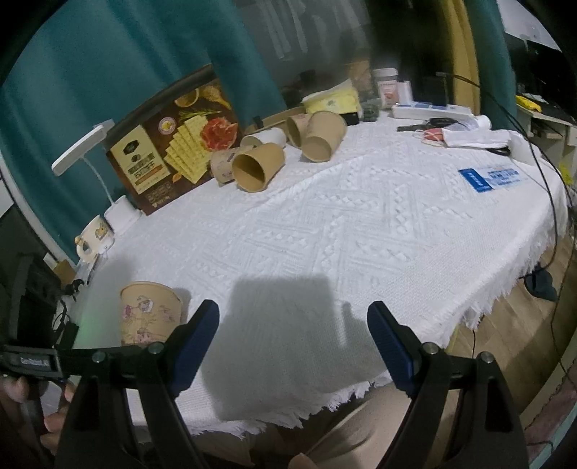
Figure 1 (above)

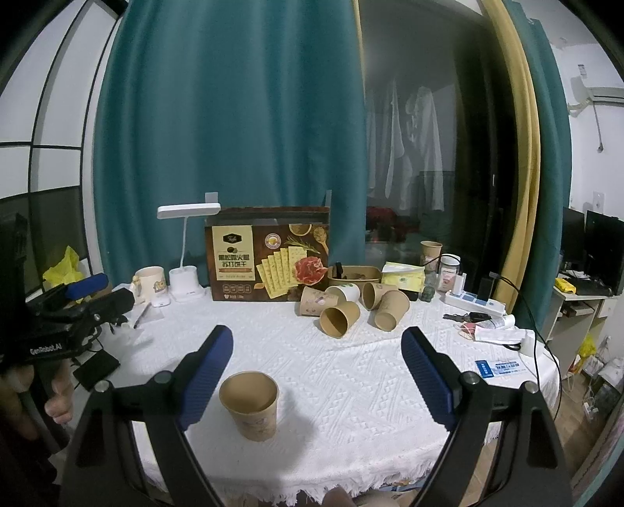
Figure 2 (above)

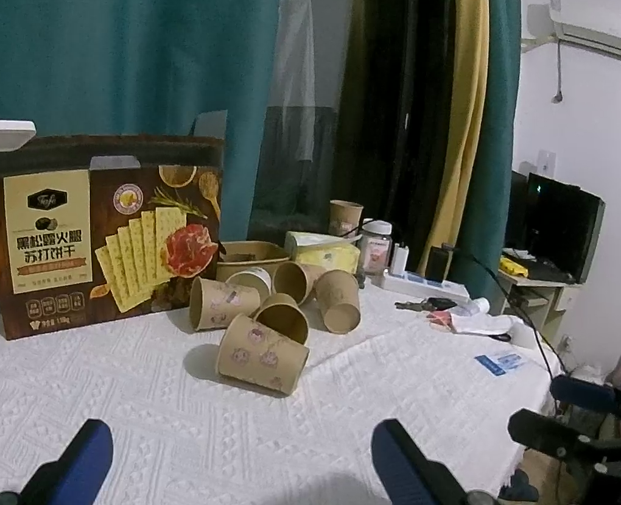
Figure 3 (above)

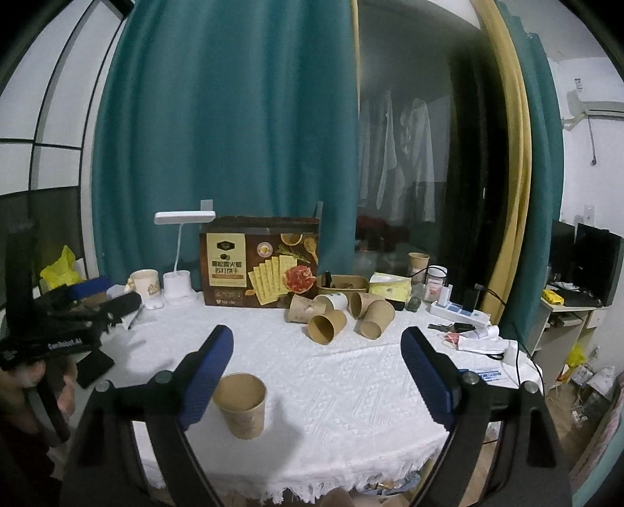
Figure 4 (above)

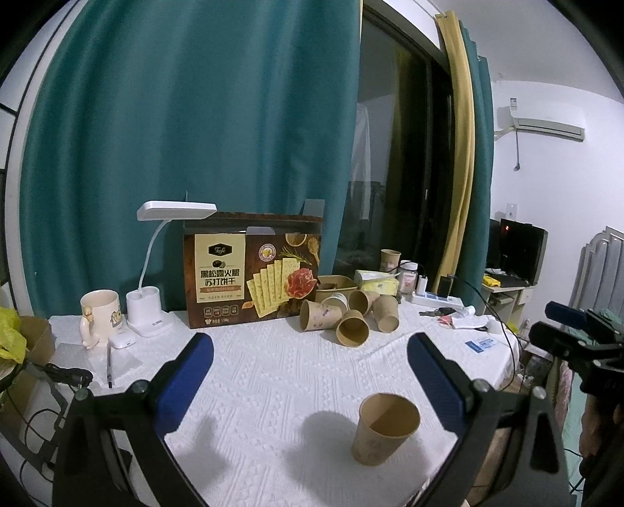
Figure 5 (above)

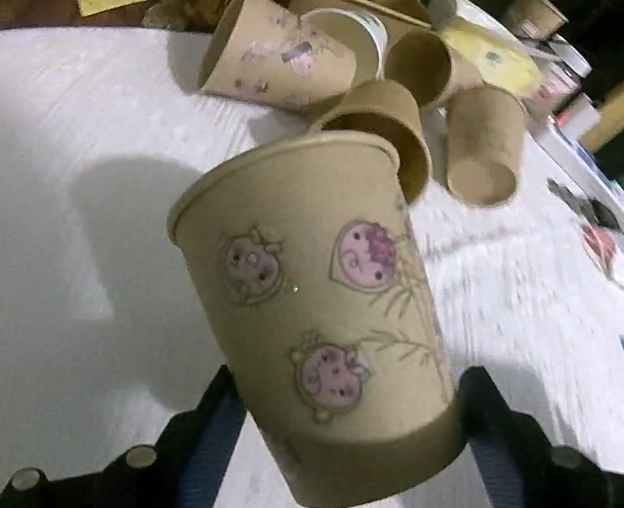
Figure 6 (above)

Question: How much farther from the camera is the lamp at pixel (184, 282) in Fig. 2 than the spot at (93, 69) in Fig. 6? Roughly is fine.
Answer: 0.41 m

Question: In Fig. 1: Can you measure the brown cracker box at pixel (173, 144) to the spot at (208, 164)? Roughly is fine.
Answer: 0.10 m

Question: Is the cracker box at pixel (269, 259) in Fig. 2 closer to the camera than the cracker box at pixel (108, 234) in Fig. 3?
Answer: no

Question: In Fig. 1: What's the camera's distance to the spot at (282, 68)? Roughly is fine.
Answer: 0.65 m

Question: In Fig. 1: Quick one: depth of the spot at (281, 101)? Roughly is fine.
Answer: 0.51 m

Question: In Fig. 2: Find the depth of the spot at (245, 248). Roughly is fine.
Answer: 0.60 m

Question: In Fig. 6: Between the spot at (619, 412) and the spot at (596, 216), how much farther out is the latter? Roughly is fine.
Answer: 0.14 m

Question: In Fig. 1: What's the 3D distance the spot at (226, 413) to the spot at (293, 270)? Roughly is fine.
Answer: 0.15 m

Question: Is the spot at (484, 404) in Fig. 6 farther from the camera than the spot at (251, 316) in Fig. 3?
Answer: no

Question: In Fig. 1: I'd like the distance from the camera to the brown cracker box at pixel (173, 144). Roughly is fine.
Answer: 0.41 m

